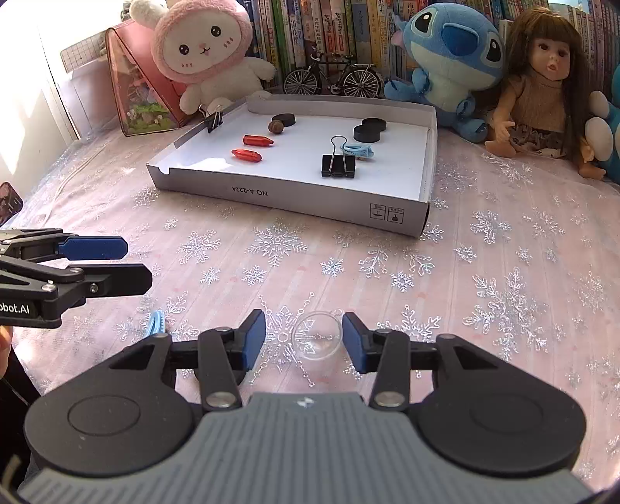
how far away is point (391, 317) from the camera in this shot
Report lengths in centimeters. 17.7 centimeters
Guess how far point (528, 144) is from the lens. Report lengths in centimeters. 29.6 centimeters
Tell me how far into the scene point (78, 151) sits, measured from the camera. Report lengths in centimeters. 50.4 centimeters
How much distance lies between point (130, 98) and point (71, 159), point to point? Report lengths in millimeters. 215 millimeters
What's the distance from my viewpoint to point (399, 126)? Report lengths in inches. 13.9 inches
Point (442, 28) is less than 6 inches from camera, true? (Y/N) N
